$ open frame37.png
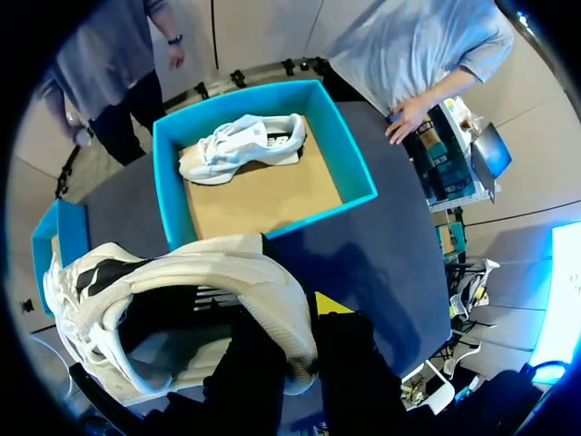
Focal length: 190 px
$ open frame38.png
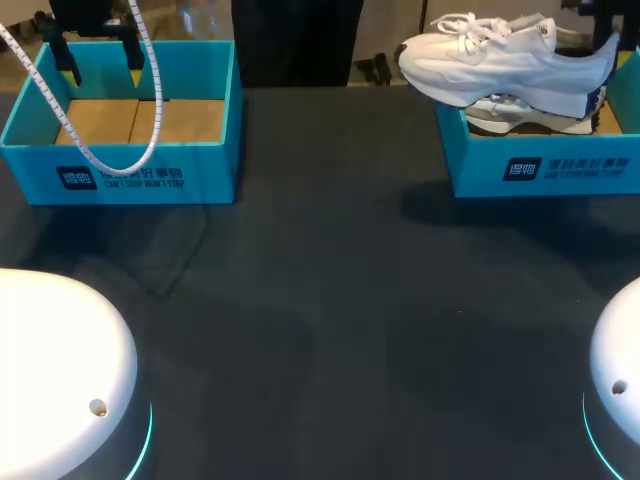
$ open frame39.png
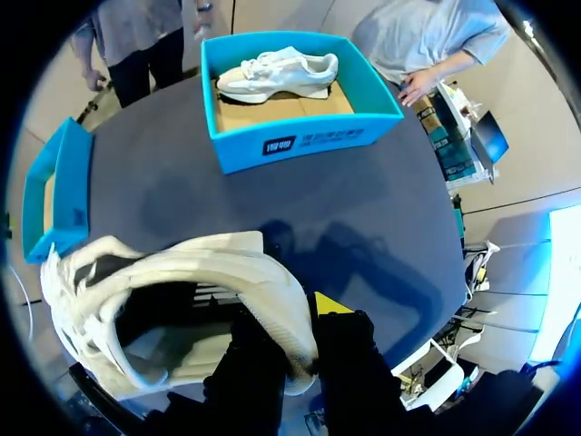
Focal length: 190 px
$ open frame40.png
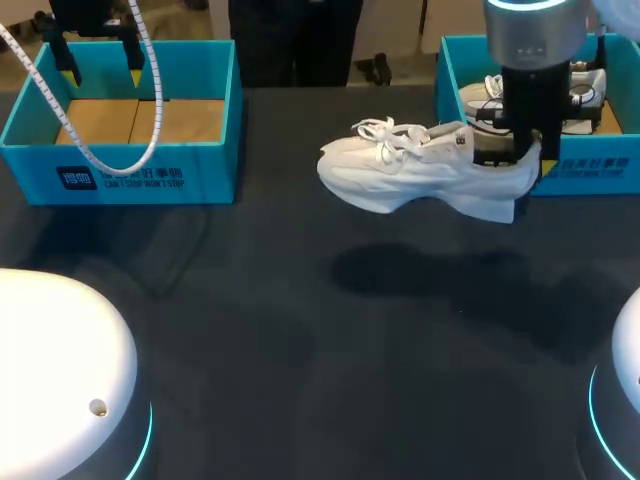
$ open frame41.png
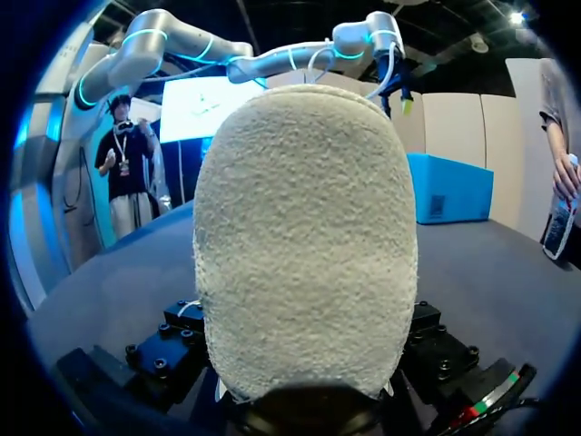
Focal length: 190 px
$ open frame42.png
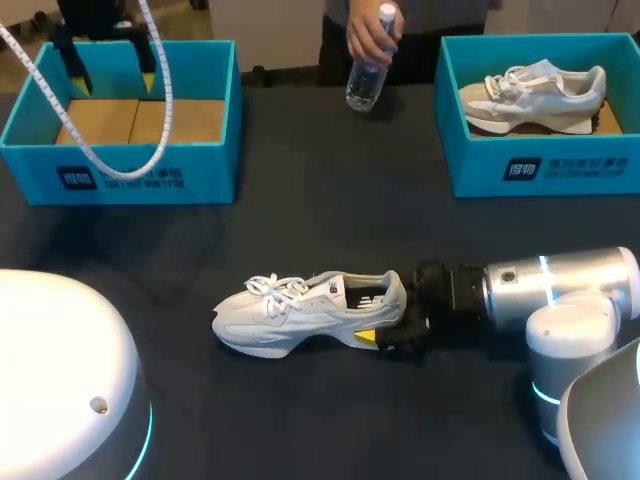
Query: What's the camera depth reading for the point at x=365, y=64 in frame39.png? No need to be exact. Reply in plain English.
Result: The point at x=365, y=64 in frame39.png sits 33 cm from the camera.
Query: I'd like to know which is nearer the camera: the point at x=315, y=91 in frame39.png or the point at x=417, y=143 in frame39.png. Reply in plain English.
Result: In the depth comparison of the point at x=315, y=91 in frame39.png and the point at x=417, y=143 in frame39.png, the closer one is the point at x=315, y=91 in frame39.png.
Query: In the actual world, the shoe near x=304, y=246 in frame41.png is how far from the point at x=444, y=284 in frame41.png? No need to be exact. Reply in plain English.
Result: The straight-line distance between the shoe near x=304, y=246 in frame41.png and the point at x=444, y=284 in frame41.png is 19 cm.
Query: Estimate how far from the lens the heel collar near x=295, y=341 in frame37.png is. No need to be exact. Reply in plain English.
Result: Measured from the camera, the heel collar near x=295, y=341 in frame37.png is 7 cm away.
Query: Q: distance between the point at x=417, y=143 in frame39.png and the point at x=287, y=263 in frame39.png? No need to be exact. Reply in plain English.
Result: The distance from the point at x=417, y=143 in frame39.png to the point at x=287, y=263 in frame39.png is 55 cm.
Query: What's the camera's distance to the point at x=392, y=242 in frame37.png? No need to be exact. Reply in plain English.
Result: The camera is separated from the point at x=392, y=242 in frame37.png by 49 cm.
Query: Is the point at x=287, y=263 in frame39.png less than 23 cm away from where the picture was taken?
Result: nope
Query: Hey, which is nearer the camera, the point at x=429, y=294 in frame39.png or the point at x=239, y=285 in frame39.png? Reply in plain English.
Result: Comparing how far the point at x=429, y=294 in frame39.png and the point at x=239, y=285 in frame39.png are from the camera, the nearer is the point at x=239, y=285 in frame39.png.
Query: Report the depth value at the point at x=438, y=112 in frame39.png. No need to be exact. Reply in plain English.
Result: The point at x=438, y=112 in frame39.png is at a depth of 100 cm.
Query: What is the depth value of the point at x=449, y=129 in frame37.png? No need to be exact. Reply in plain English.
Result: Along the camera's viewing axis, the point at x=449, y=129 in frame37.png is 91 cm out.
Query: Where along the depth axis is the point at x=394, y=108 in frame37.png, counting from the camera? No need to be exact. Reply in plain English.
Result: From the lens, the point at x=394, y=108 in frame37.png is about 49 cm away.
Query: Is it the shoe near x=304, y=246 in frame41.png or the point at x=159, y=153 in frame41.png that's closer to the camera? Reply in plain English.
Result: Comparing the shoe near x=304, y=246 in frame41.png and the point at x=159, y=153 in frame41.png, the smaller distance from the camera belongs to the shoe near x=304, y=246 in frame41.png.
